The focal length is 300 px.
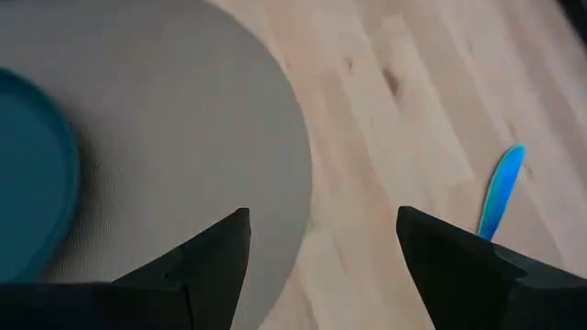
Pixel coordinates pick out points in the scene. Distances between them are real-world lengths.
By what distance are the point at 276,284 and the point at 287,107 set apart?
0.496ft

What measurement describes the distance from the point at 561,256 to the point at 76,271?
404 mm

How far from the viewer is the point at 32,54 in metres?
0.259

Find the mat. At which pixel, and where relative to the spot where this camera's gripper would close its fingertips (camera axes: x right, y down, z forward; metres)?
(183, 137), offset (-0.106, -0.044, 0.145)

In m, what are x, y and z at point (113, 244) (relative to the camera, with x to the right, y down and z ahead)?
(-0.141, 0.060, 0.228)

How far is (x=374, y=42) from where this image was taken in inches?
11.74

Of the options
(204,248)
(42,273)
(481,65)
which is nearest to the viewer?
(204,248)

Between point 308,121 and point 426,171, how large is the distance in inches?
4.56

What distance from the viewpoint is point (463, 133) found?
28.3 centimetres

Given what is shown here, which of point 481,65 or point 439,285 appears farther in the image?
point 481,65

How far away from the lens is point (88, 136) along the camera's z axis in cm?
24.6

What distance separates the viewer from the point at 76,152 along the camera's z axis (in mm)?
215

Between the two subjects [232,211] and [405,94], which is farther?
[405,94]

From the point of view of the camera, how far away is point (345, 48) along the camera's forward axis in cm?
29.3

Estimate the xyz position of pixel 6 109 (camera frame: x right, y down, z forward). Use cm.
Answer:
(-22.5, -4.5, 23.0)

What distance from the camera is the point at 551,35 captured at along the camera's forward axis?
321mm

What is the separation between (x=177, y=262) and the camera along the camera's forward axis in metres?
0.065

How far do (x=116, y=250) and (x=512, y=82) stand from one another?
39.8 centimetres
